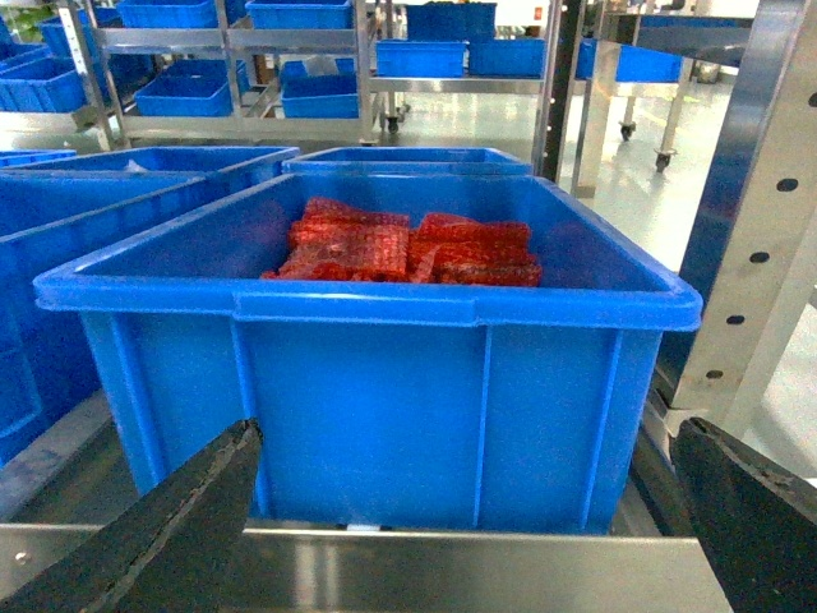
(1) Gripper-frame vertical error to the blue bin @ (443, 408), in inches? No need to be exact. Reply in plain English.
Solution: In the tool frame, the vertical correction needed to align with the blue bin @ (443, 408) is 4 inches down.
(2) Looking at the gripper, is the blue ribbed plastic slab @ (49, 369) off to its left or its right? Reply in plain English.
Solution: Left for the blue ribbed plastic slab @ (49, 369).
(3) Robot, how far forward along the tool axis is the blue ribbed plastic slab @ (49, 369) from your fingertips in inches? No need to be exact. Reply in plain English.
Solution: About 9 inches.
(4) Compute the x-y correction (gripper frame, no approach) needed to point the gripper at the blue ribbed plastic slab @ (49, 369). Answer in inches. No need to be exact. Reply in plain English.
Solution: It's 12 inches to the left and 6 inches down in the gripper's frame.
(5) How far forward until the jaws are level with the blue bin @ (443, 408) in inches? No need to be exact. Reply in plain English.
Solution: 6 inches from the fingertips.
